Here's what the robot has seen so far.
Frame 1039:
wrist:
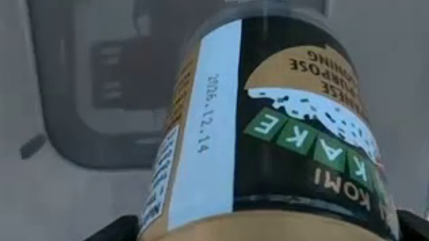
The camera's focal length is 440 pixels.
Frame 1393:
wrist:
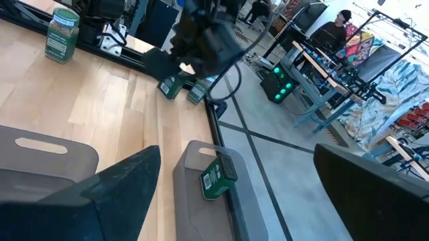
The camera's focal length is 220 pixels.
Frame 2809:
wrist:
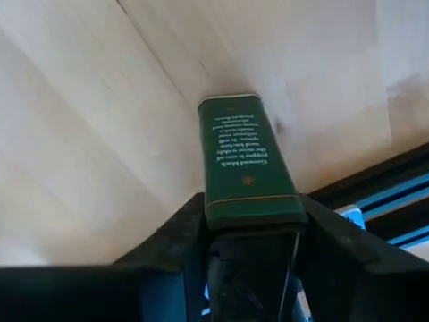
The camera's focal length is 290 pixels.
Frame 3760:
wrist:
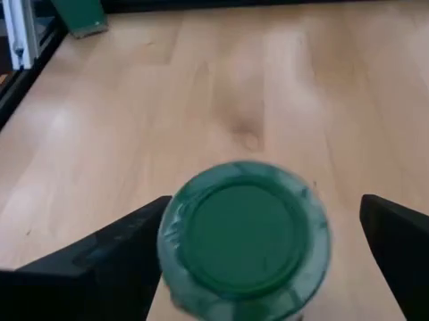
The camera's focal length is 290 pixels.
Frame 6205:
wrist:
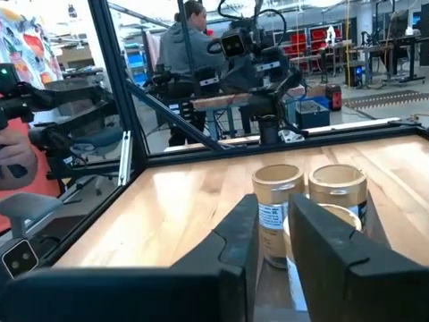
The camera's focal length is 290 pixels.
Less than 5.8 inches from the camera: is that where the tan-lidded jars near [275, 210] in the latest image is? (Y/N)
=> N
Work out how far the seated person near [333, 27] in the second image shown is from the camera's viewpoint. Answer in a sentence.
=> In camera coordinates, the seated person near [333, 27] in the second image shown has a depth of 138.2 inches.
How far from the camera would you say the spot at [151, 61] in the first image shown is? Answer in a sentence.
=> The distance between the lens and the spot at [151, 61] in the first image shown is 7.3 inches.
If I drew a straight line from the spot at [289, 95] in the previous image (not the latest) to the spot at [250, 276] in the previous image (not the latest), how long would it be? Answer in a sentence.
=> From the spot at [289, 95] in the previous image (not the latest) to the spot at [250, 276] in the previous image (not the latest) it is 8.2 inches.
